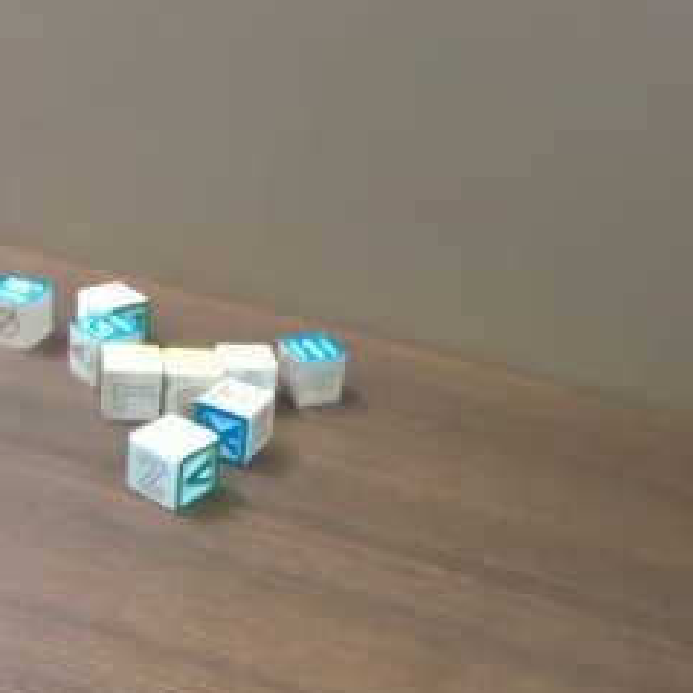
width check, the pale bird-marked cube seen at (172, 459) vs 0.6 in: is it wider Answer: Yes.
